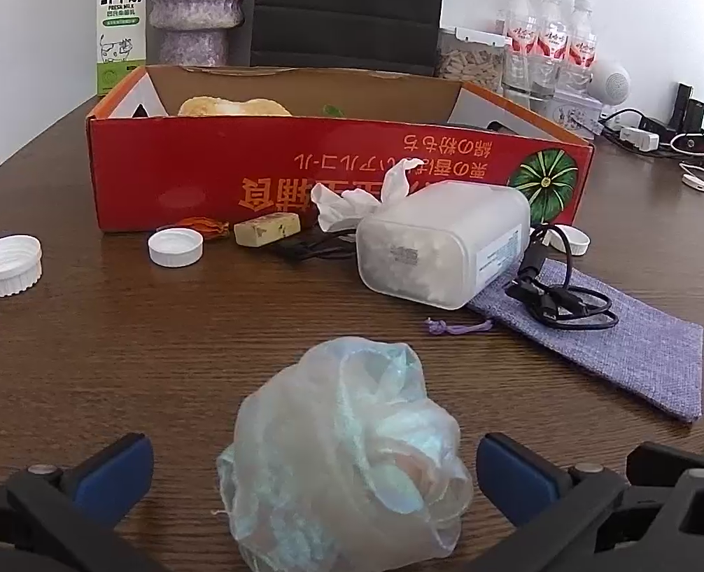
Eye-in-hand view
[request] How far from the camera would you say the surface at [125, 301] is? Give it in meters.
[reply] The camera is 0.236 m from the surface at [125, 301].
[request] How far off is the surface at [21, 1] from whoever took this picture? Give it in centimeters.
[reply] Looks like 62.6 cm.
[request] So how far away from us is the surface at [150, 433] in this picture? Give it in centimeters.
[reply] It's about 17.1 cm away.
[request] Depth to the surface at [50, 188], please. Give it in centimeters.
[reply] About 34.7 cm.
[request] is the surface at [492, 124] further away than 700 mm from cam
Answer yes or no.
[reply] no
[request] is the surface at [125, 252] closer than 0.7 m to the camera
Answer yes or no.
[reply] yes
